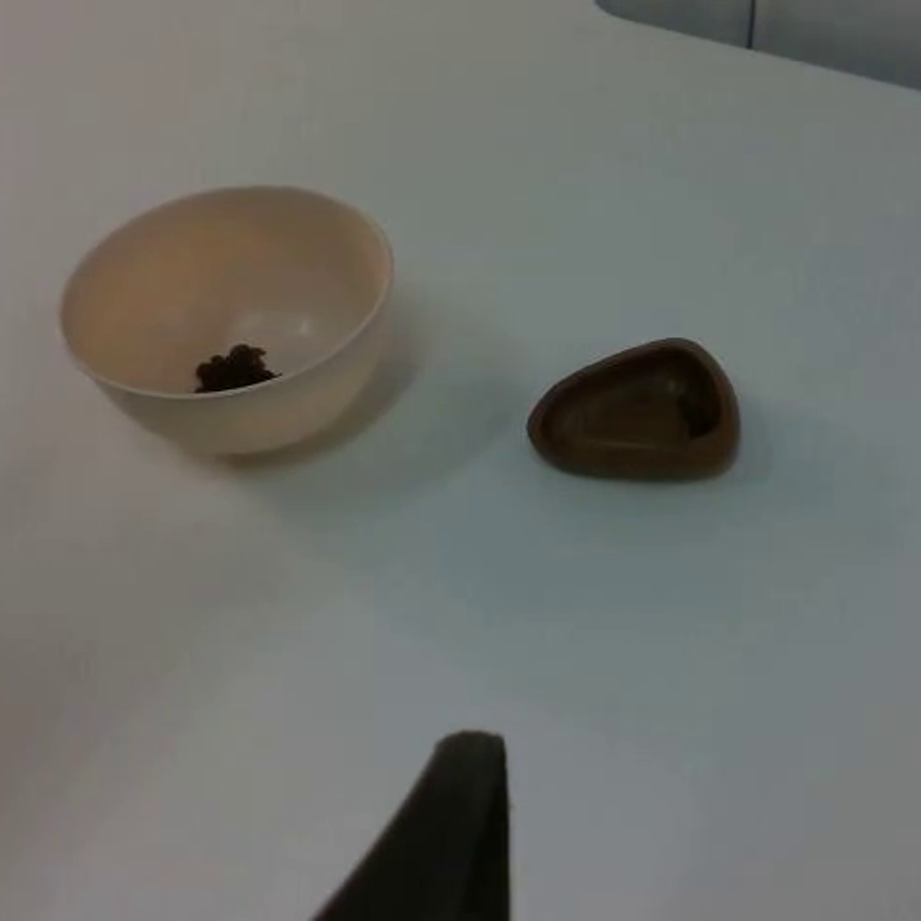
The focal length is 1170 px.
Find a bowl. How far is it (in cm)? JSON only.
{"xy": [275, 269], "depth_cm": 58.1}
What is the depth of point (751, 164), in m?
0.685
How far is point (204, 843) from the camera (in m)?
0.416
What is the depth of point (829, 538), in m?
0.497
